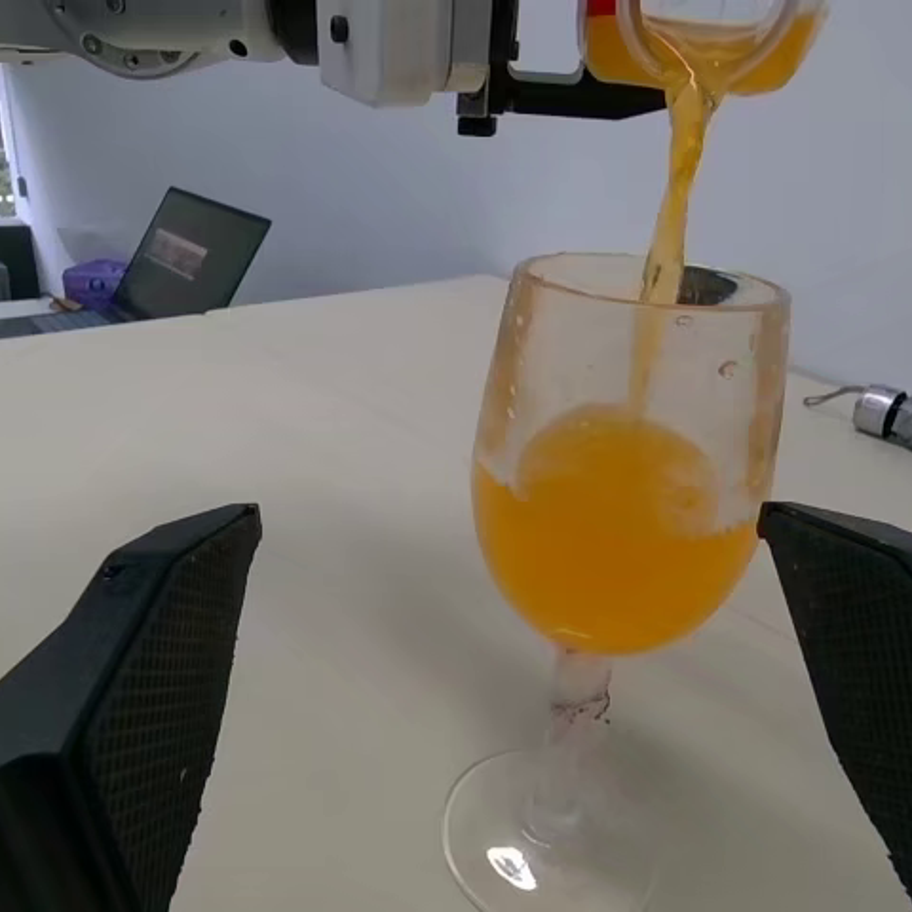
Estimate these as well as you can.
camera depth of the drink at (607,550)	0.167 m
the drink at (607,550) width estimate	0.060 m
